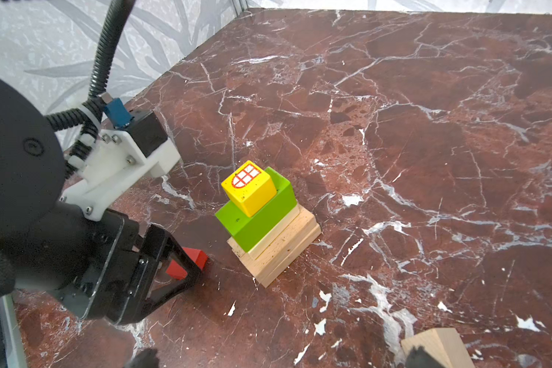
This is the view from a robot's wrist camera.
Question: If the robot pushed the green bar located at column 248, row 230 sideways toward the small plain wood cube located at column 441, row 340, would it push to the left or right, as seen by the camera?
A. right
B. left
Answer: A. right

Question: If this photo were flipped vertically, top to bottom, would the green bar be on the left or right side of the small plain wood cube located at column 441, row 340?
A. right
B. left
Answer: B. left

